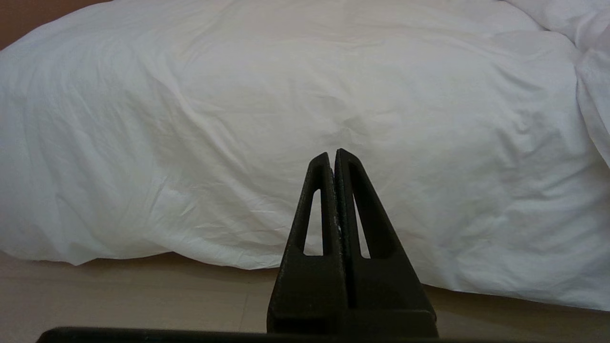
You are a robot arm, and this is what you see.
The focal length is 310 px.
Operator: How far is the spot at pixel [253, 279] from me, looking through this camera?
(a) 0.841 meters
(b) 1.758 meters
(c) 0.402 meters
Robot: (a)
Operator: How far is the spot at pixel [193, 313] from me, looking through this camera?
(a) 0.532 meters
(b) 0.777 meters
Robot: (b)
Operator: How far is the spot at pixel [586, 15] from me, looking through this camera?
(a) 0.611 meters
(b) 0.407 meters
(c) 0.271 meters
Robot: (a)
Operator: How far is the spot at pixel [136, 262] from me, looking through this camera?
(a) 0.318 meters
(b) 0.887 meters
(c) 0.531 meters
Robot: (b)
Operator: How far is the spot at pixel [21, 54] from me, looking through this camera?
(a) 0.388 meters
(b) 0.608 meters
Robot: (b)
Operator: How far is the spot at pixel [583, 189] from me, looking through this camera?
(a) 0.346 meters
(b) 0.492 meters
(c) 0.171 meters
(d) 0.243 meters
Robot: (b)
